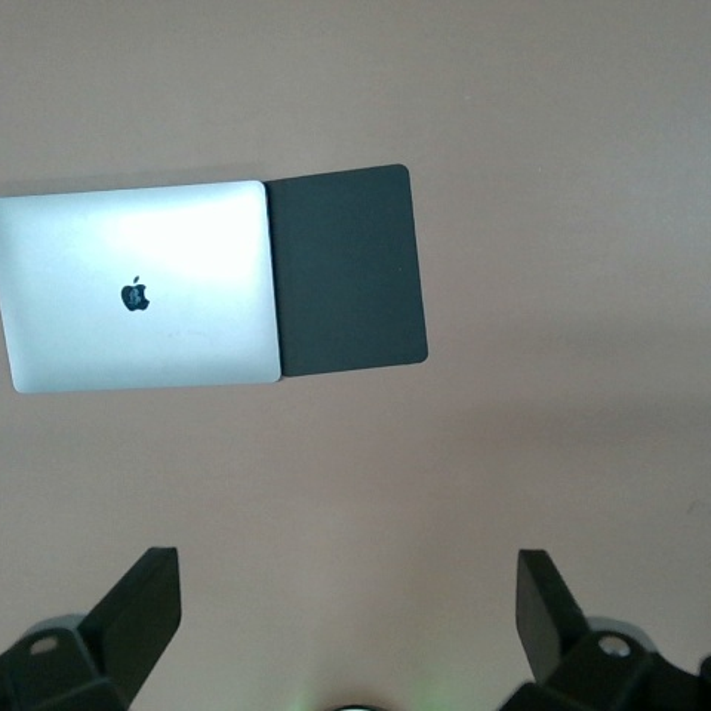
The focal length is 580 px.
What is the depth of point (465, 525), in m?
0.653
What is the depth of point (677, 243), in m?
0.594
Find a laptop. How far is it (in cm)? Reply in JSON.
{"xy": [139, 288], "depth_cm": 60.8}
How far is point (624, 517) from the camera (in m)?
0.646
